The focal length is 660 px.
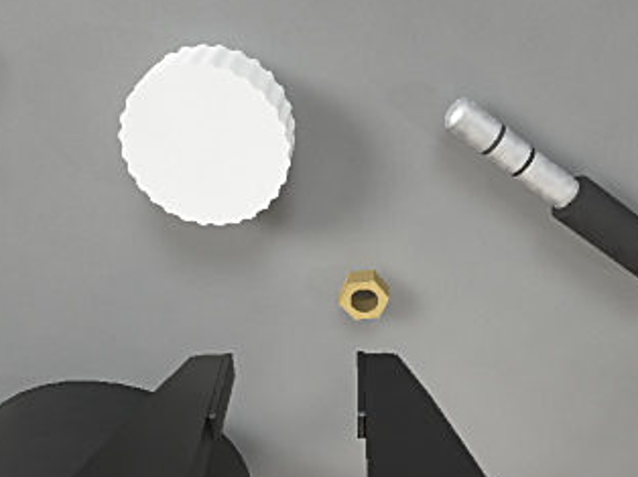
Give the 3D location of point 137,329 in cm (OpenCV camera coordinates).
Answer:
(-4.3, 2.2, 15.8)

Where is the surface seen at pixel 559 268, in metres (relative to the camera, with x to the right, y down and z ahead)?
(0.053, 0.007, 0.144)

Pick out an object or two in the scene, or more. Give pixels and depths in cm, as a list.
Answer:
- plug (578, 201): 12.6 cm
- cap (208, 134): 12.1 cm
- nut (368, 305): 14.8 cm

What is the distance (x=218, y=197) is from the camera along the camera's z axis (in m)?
0.127

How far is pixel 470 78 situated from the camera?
12.6cm

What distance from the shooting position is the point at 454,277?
146 mm

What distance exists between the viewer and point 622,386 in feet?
0.520

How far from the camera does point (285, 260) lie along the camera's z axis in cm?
14.7

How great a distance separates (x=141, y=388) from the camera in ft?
0.548

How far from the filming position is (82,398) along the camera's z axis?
0.161 meters

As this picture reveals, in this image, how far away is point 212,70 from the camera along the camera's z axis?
0.381 ft
